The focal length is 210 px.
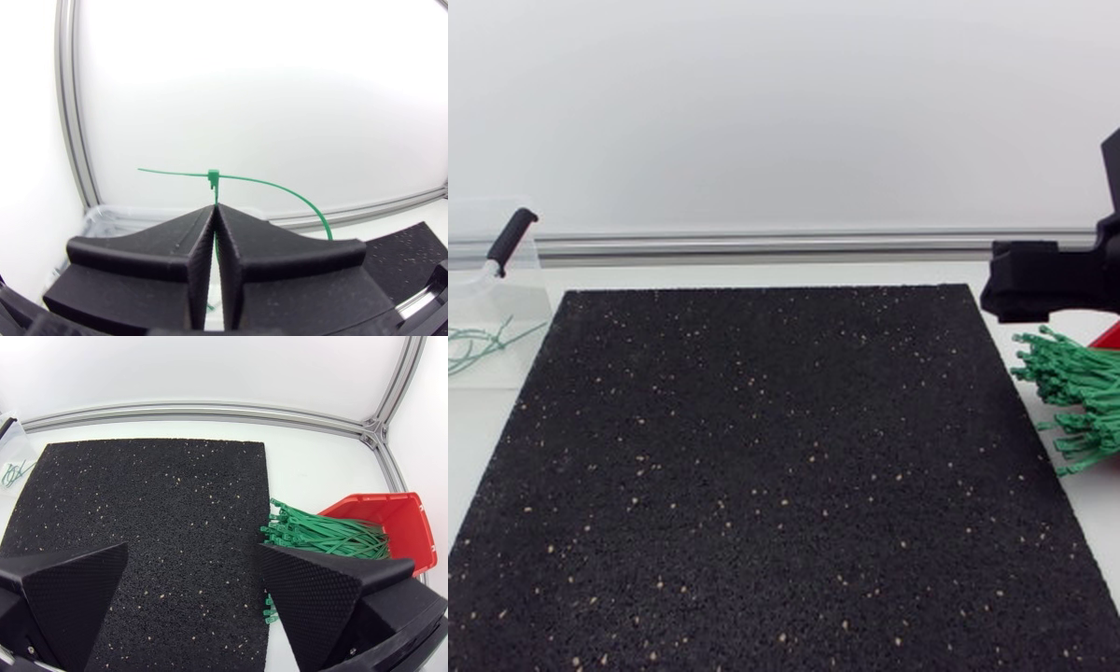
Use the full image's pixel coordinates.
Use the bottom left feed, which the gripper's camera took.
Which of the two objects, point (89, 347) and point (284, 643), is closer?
point (284, 643)

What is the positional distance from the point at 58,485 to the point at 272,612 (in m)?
0.50

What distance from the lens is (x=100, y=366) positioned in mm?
379

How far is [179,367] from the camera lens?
411mm

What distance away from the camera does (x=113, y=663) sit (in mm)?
228

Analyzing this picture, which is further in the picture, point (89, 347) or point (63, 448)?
point (63, 448)

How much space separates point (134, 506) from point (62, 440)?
0.37m

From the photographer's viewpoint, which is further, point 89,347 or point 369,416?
point 369,416

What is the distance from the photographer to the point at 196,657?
25.1cm

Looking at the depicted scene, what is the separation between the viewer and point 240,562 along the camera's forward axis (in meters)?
0.33

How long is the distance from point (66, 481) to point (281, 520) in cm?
44.8

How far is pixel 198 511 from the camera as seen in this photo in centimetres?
36.7

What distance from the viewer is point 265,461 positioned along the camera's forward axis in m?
0.43

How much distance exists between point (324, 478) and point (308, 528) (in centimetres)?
21.2

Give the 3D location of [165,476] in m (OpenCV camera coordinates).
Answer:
(-0.113, -0.054, 0.401)

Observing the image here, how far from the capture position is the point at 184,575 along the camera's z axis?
1.026 ft

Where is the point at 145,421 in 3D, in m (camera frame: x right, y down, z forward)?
(-0.203, -0.217, 0.499)
